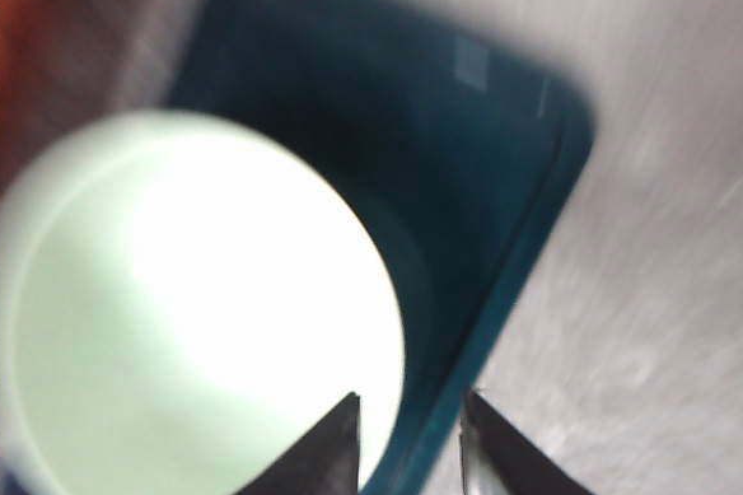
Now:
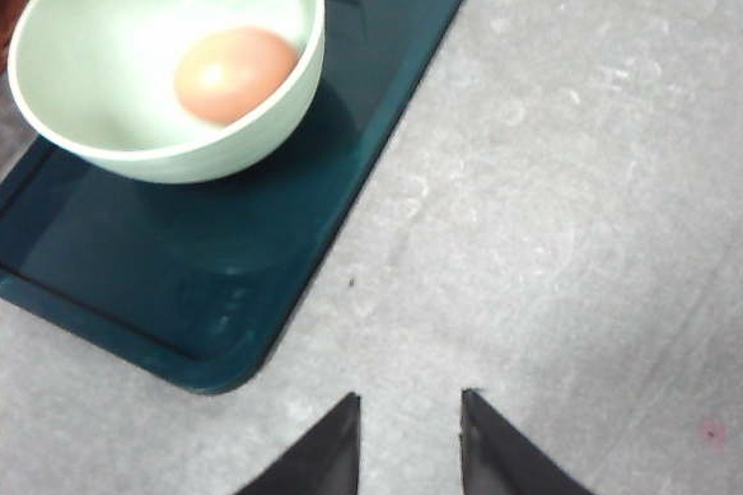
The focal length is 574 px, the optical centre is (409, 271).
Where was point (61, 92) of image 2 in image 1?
[72, 432]
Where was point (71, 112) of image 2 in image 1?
[90, 453]
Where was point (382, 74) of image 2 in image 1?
[467, 298]
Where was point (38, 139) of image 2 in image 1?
hidden
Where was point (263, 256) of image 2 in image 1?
out of view
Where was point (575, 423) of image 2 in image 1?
out of view
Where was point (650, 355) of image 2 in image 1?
out of view
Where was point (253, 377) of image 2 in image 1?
out of view
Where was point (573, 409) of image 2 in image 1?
out of view
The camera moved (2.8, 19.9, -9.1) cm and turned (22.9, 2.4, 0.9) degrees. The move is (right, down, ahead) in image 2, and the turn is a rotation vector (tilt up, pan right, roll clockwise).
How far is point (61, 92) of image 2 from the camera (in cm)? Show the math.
In image 1: (72, 432)
Lens distortion: small
With the camera's turn undone = (72, 432) rotated by (-22.9, -2.4, -0.9) degrees = (-42, 747)
Disparity in y = 747 - 92 = 655 px
Pixels from centre = 747 - 271 = 476 px
Depth = (focal length * move down - pixels from centre * move ahead) / disparity = (574 * 19.9 - 476 * (-9.1)) / 655 = (11422.6 - (-4331.6)) / 655 = 15754.2 / 655 = 24.1 cm
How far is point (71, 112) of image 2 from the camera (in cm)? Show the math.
In image 1: (90, 453)
Lens distortion: small
With the camera's turn undone = (90, 453) rotated by (-22.9, -2.4, -0.9) degrees = (-26, 780)
Disparity in y = 780 - 112 = 668 px
Pixels from centre = 780 - 271 = 509 px
Depth = (focal length * move down - pixels from centre * move ahead) / disparity = (574 * 19.9 - 509 * (-9.1)) / 668 = (11422.6 - (-4631.9)) / 668 = 16054.5 / 668 = 24.0 cm
